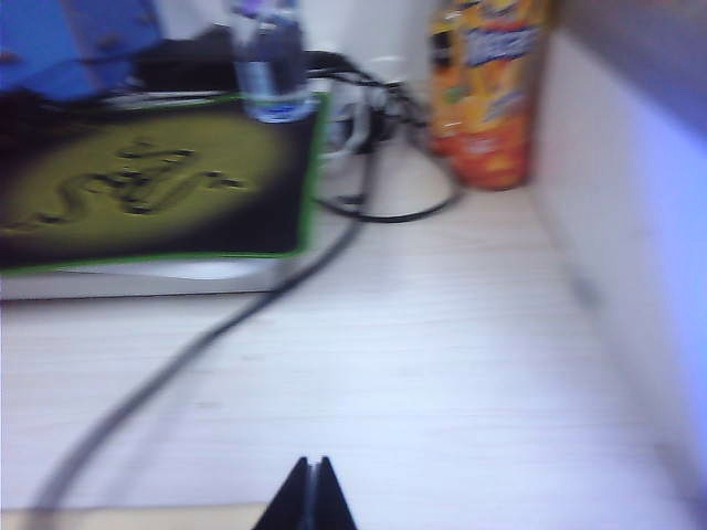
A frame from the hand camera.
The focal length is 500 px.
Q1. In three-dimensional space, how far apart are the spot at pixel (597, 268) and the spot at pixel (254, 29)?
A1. Approx. 29.3 cm

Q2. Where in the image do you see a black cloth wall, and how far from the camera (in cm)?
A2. I don't see a black cloth wall.

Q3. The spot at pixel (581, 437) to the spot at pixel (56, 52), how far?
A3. Approx. 53.7 cm

